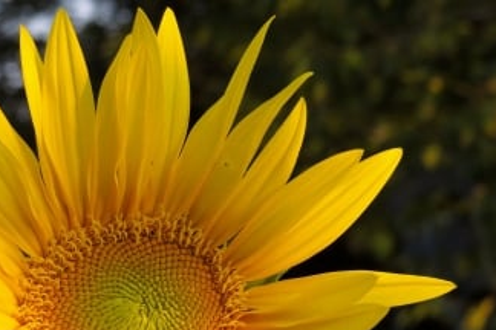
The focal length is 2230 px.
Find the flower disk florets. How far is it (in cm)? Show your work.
Location: (130, 309)
Edges: (19, 312), (242, 306)
Apparent size = sqrt((242 - 19)^2 + (312 - 306)^2) = 223 px
Real size: about 7.6 cm
Depth = focal length * real size / apparent size = 2230 * 7.6 / 223 = 76.0 cm
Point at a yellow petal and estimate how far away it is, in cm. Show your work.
Location: (66, 116)
Edges: (62, 9), (71, 220)
Apparent size = sqrt((71 - 62)^2 + (220 - 9)^2) = 211 px
Real size: about 6.9 cm
Depth = focal length * real size / apparent size = 2230 * 6.9 / 211 = 72.9 cm
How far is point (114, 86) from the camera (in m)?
0.728
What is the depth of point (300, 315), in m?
0.748
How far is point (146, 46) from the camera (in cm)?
72.0
